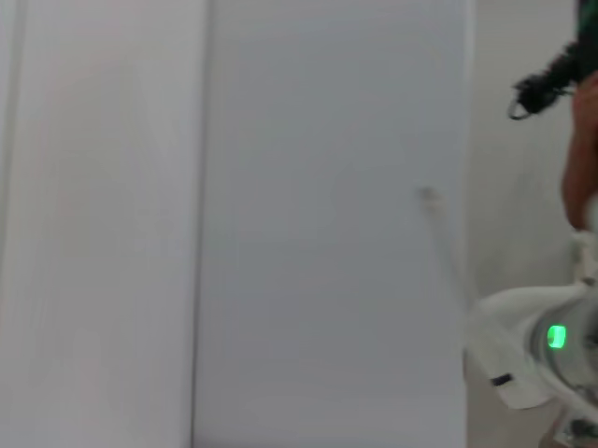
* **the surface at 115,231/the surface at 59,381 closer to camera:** the surface at 59,381
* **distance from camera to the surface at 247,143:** 87.5 centimeters
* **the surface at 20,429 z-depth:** 51.8 centimeters
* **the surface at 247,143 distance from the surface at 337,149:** 14.2 centimeters
